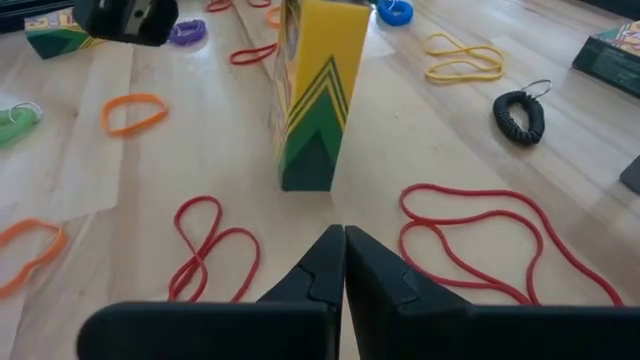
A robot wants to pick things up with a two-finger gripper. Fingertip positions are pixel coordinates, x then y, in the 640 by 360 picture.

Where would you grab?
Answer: [[480, 121], [556, 120]]

